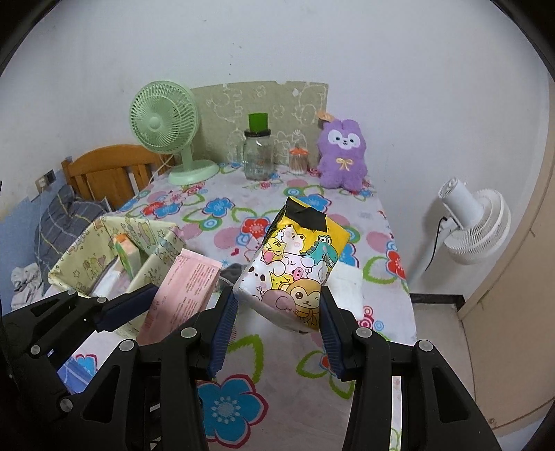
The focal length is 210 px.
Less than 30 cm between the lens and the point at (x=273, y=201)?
no
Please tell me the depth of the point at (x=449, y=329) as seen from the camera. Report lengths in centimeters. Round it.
86 cm
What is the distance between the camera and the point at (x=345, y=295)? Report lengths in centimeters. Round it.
27 cm
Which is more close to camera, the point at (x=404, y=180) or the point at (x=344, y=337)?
the point at (x=344, y=337)
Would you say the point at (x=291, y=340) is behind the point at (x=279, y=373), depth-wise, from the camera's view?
yes
